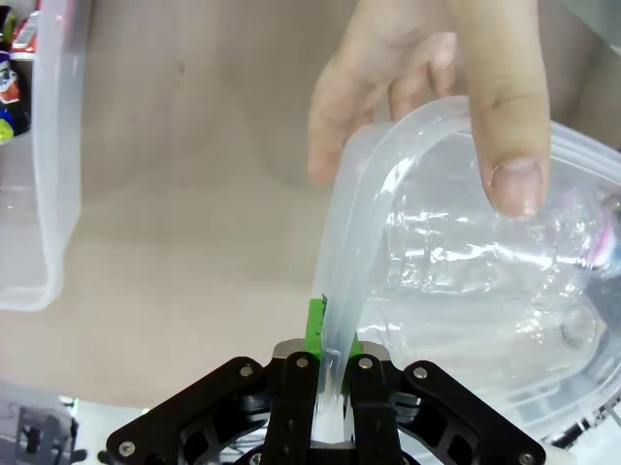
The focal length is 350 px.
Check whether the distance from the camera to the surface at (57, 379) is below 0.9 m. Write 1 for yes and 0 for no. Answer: 1
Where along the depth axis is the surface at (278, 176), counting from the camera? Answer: 0.283 m
